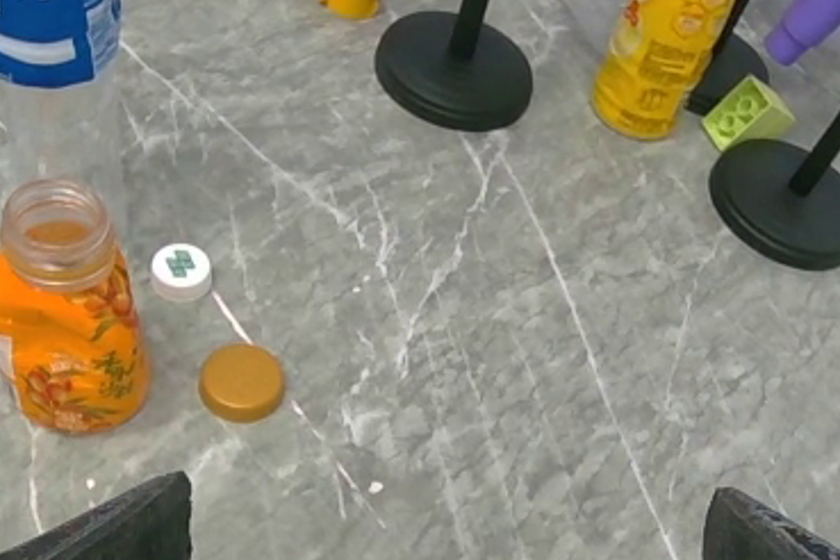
Which side of the squat orange bottle at (58, 301), right or left from the camera's view, is nearer to the small orange bottle cap at (240, 385) for a hand to reach in?
right
Would the centre of the photo get closer to the small orange bottle cap at (240, 385) if the small orange bottle cap at (240, 385) were nudged slightly rightward?
yes
